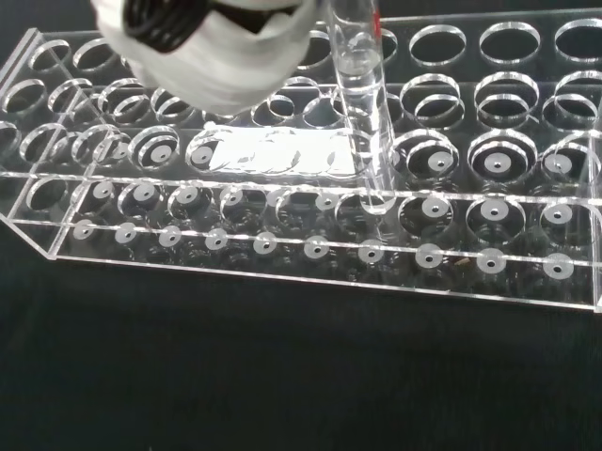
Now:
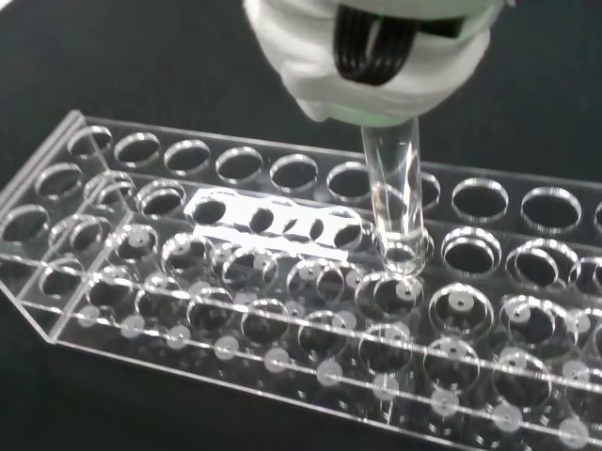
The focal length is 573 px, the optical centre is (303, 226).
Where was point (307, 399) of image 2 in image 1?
[299, 273]
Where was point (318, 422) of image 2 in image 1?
[312, 292]
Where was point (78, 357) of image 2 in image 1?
[81, 268]
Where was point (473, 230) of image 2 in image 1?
[433, 76]
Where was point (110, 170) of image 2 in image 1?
[73, 78]
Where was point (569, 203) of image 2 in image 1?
[529, 33]
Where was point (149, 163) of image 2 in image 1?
[108, 65]
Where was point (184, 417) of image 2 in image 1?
[187, 306]
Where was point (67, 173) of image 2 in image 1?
[31, 88]
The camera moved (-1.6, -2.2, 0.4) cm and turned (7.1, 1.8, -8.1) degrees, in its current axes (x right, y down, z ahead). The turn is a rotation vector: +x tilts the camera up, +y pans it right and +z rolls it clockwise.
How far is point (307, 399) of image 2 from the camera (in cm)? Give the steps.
Same point in image 1: (299, 273)
Lens distortion: small
Corrected for the turn = (299, 273) rotated by (-7.1, -1.8, 8.1) degrees = (269, 343)
Disparity in y = 343 - 399 = -56 px
Pixels from centre = 343 - 226 = 117 px
Depth = (focal length * move down - pixels from centre * move ahead) / disparity = (573 * (-2.2) - 117 * 0.4) / (-56) = (-1260.6 - 46.8) / (-56) = -1307.4 / (-56) = 23.3 cm
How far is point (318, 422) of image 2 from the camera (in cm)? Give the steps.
Same point in image 1: (312, 292)
Lens distortion: small
Corrected for the turn = (312, 292) rotated by (-7.1, -1.8, 8.1) degrees = (279, 365)
Disparity in y = 365 - 422 = -57 px
Pixels from centre = 365 - 226 = 139 px
Depth = (focal length * move down - pixels from centre * move ahead) / disparity = (573 * (-2.2) - 139 * 0.4) / (-57) = (-1260.6 - 55.6) / (-57) = -1316.2 / (-57) = 23.1 cm
